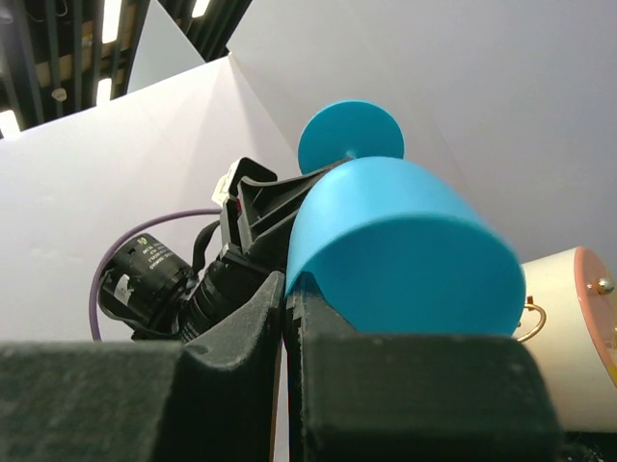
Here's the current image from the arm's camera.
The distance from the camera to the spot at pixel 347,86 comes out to thirty-four inches.
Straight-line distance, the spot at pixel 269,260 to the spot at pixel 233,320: six inches.
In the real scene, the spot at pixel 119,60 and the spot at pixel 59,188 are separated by one hundred seven inches, point to point.
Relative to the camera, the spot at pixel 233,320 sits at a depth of four inches.
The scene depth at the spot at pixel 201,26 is one hundred eighteen inches.
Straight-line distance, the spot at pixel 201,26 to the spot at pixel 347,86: one hundred five inches.
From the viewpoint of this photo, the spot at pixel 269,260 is nine inches away.
